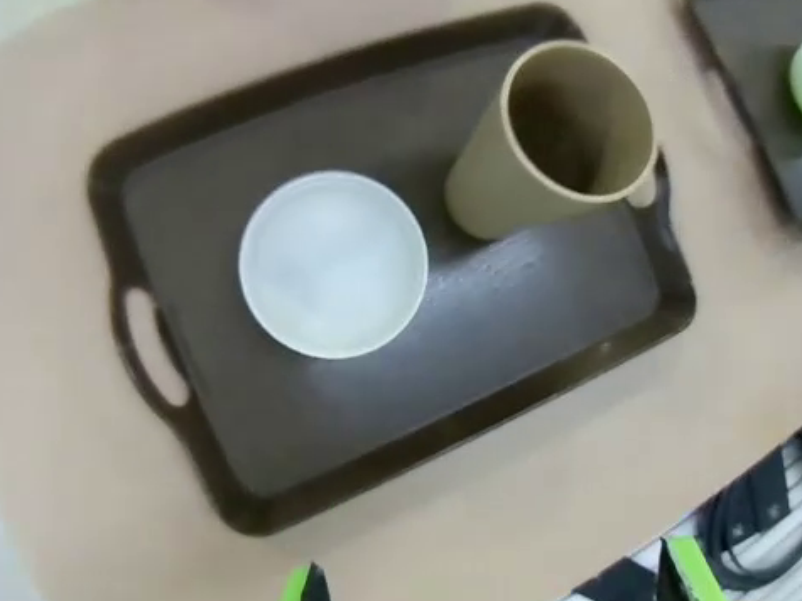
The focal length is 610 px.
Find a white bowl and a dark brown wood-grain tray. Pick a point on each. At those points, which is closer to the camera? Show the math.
White bowl: at (333, 257), depth ~ 39.9 cm
Dark brown wood-grain tray: at (527, 314), depth ~ 46.8 cm
Comparison: 39.9 < 46.8
Closer: white bowl
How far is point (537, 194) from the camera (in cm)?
30.6
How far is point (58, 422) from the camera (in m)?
0.349
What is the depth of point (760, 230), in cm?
56.6
